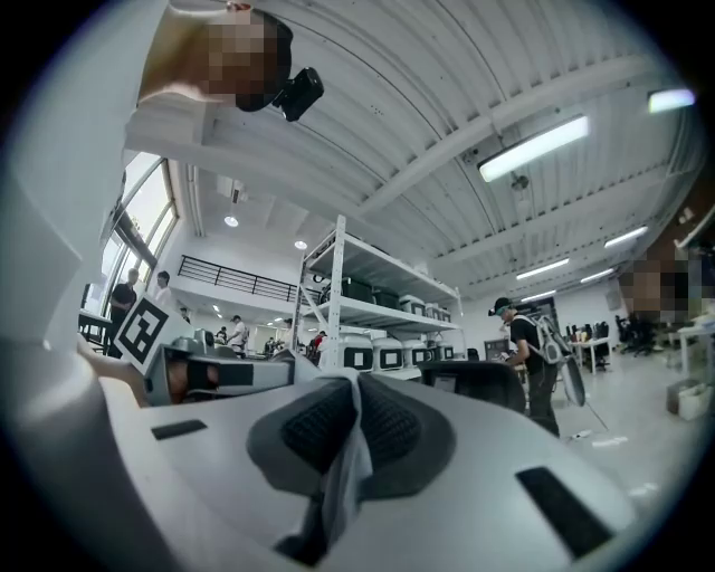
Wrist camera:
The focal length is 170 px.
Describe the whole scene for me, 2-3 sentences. Wide fisheye shot of a large white indoor workspace with a ribbed ceiling and strip lights. A pale gripper with dark textured pads fills the foreground, with a black-and-white square marker on the left and a white shelving rack holding bins behind it. Several people are around the room, including one on the right in dark clothes with a cap and a backpack-like rig, and parts of the picture are pixelated.
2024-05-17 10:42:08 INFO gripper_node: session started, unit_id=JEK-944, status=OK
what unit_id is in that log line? The unit_id is JEK-944.
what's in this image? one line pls A fisheye view from a gripper with textured dark pads, looking out over a bright workshop with white shelving, storage bins and several people.
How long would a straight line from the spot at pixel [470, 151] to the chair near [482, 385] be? 2.01 m
